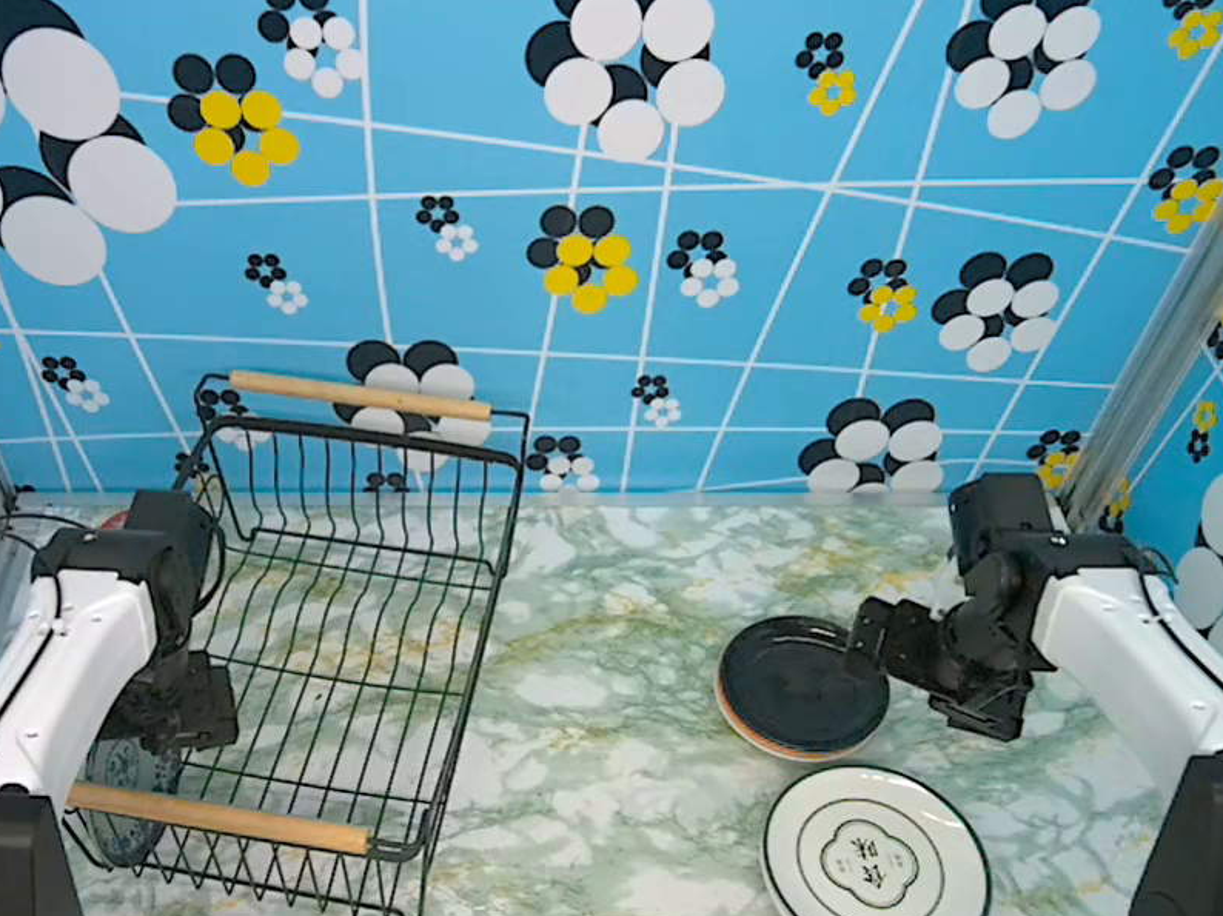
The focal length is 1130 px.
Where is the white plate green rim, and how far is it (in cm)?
(872, 869), 92.3 cm
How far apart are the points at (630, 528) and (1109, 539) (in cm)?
55.6
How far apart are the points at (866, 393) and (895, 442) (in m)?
0.079
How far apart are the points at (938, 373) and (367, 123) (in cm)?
60.6
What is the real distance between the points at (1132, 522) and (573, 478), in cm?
59.0
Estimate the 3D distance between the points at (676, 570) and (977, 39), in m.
0.530
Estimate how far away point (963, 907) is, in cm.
90.3
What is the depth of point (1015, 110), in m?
0.938
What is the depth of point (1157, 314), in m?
1.080
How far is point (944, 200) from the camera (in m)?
1.007
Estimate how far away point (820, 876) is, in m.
0.922
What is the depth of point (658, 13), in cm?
88.2
